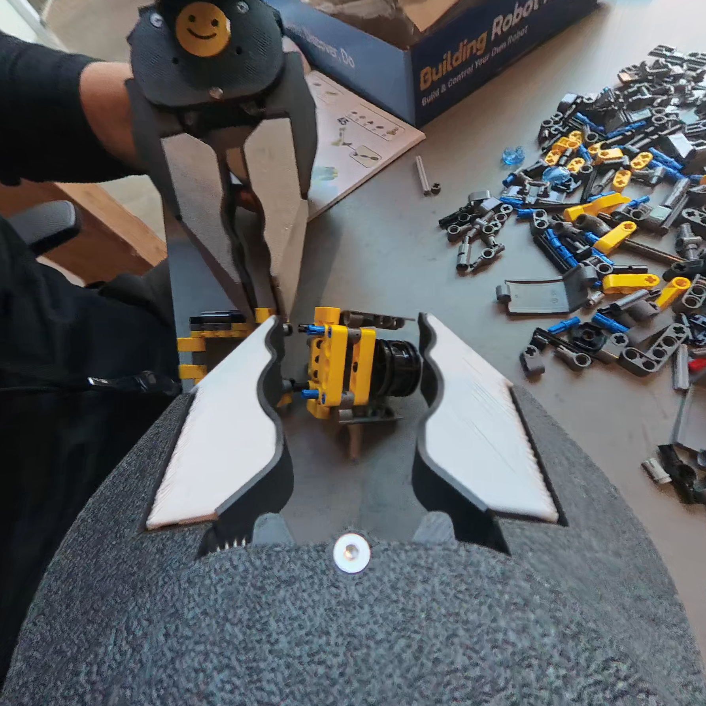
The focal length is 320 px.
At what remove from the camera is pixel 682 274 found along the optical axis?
0.543 feet

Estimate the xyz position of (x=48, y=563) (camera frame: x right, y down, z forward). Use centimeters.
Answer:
(-16.9, 11.6, 17.9)

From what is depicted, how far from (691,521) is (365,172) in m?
0.286

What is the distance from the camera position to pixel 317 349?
0.167m

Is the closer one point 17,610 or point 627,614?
point 627,614

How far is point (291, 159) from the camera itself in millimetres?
160

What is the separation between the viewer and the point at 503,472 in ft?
0.228

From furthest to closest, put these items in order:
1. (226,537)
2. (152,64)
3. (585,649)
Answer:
(152,64), (226,537), (585,649)

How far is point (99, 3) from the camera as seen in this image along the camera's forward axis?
2.935 metres

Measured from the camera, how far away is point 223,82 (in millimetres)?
154

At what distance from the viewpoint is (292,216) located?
16.2 centimetres

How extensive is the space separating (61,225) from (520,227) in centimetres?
51.0

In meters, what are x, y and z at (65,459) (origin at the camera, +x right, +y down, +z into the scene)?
(-0.173, 0.064, 0.193)

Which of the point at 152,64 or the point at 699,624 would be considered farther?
the point at 152,64

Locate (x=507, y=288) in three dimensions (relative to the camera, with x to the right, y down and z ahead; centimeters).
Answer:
(8.9, -3.8, 18.2)

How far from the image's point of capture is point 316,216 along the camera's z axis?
258 mm

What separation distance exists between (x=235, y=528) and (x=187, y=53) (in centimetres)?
20.8

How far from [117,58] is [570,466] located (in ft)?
12.051

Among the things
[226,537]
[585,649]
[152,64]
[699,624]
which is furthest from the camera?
[152,64]

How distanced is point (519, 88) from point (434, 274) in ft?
0.639

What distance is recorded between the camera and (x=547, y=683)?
40 millimetres

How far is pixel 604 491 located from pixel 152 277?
0.465 metres
